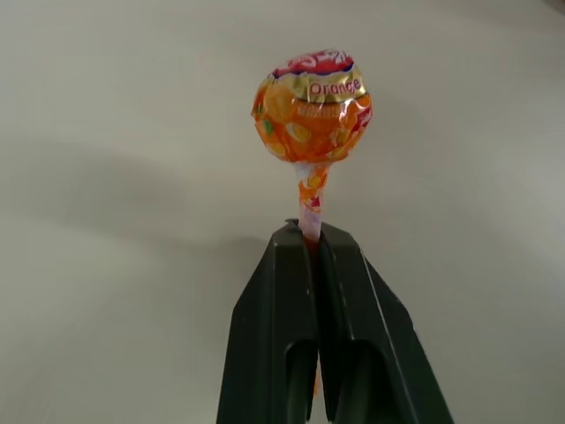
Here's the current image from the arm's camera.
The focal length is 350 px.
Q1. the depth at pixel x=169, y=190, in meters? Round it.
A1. 0.11 meters.

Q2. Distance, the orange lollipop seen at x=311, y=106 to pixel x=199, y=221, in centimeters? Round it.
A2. 5 centimeters.

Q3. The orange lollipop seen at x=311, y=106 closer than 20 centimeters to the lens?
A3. Yep.

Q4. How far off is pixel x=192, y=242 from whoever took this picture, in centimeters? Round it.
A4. 11 centimeters.

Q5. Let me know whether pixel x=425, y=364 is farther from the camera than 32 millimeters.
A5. Yep.

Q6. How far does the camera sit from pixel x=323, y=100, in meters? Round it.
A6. 0.07 meters.

